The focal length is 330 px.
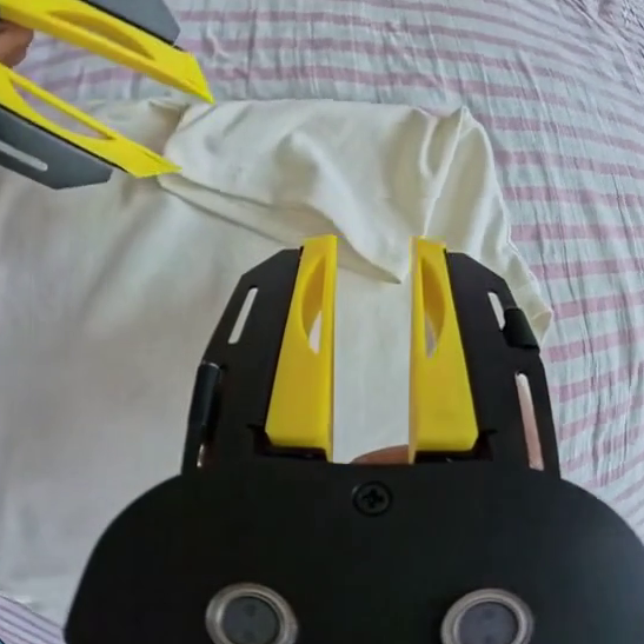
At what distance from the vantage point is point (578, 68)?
22.6cm

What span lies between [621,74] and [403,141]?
386 millimetres

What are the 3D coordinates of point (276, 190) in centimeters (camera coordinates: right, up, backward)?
(-3.3, 8.8, -21.2)

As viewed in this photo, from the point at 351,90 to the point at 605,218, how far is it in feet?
0.912

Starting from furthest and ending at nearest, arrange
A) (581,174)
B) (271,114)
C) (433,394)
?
(581,174) > (271,114) > (433,394)

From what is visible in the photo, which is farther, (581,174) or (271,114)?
(581,174)

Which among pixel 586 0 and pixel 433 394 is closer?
pixel 433 394

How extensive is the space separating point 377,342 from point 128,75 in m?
0.296

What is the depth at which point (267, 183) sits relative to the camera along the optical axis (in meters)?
0.212

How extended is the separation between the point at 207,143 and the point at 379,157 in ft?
0.413

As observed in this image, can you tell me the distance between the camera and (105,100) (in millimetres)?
200

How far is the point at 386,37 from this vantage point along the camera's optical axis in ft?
0.717

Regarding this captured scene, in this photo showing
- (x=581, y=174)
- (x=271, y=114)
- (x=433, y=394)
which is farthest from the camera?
(x=581, y=174)

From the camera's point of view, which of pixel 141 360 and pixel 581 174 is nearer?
pixel 141 360

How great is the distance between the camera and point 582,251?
23.4 centimetres

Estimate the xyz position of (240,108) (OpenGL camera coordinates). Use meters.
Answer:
(-0.065, 0.150, -0.203)

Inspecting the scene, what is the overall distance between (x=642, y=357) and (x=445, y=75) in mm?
346

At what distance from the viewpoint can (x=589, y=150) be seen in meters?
0.230

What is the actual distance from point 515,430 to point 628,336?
307 millimetres

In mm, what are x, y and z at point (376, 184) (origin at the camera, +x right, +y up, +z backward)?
(37, 97, -216)

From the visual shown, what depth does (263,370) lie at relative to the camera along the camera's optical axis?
3.09 inches

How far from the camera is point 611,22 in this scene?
0.230 metres

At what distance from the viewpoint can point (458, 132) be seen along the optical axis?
206 millimetres
